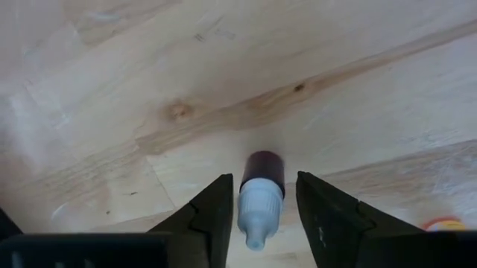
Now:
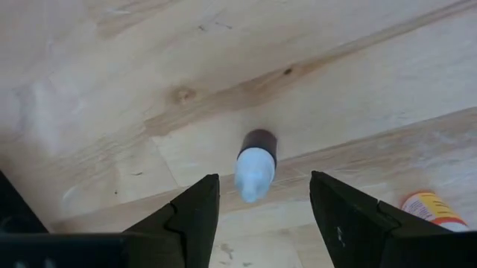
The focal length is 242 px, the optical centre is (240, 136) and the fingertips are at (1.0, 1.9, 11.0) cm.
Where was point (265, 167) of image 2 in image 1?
[272, 202]
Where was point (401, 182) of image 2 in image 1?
[423, 208]
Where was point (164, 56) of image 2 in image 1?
[156, 68]
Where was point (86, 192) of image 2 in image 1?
[76, 210]
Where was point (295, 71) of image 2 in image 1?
[307, 87]
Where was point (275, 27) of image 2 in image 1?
[284, 38]
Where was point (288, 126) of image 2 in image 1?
[297, 147]
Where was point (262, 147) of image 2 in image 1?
[268, 176]
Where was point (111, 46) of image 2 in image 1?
[96, 55]
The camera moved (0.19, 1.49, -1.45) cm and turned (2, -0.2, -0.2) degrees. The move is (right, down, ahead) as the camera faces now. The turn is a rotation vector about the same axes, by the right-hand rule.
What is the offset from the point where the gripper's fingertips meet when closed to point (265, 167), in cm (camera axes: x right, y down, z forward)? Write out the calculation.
In image 1: (272, 202)
Lens distortion: small
Corrected for the turn = (272, 202) rotated by (-2, 0.2, 0.2) degrees = (273, 211)
Shift in y = 211 − 167 = 44 px
Pixels from centre = 211 − 136 = 75 px
Depth = (focal length × move down − pixels from centre × move ahead) ÷ shift = (242 × 1.49 − 75 × (-1.45)) ÷ 44 = (360.58 − (-108.75)) ÷ 44 = 469.33 ÷ 44 = 10.7 cm
Right of the camera = (x − centre x) × depth ÷ focal length = (265 − 240) × 10.7 ÷ 242 = 1.1 cm
Down from the camera = (y − centre y) × depth ÷ focal length = (167 − 136) × 10.7 ÷ 242 = 1.4 cm
Offset = (right, down, depth) − fingertips = (1.1, 1.4, 10.7) − (1.0, 1.9, 11.0) = (0.1, -0.5, -0.3) cm
Between the fingers? yes
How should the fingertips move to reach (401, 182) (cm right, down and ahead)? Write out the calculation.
In image 1: (423, 208)
Lens distortion: small
Corrected for the turn = (423, 208) rotated by (-2, 0.2, 0.2) degrees = (426, 218)
Shift in y = 218 − 182 = 36 px
Pixels from centre = 218 − 136 = 82 px
Depth = (focal length × move down − pixels from centre × move ahead) ÷ shift = (242 × 1.49 − 82 × (-1.45)) ÷ 36 = (360.58 − (-118.9)) ÷ 36 = 479.48 ÷ 36 = 13.3 cm
Right of the camera = (x − centre x) × depth ÷ focal length = (401 − 240) × 13.3 ÷ 242 = 8.8 cm
Down from the camera = (y − centre y) × depth ÷ focal length = (182 − 136) × 13.3 ÷ 242 = 2.5 cm
Offset = (right, down, depth) − fingertips = (8.8, 2.5, 13.3) − (1.0, 1.9, 11.0) = (7.8, 0.6, 2.3) cm
Between the fingers? no
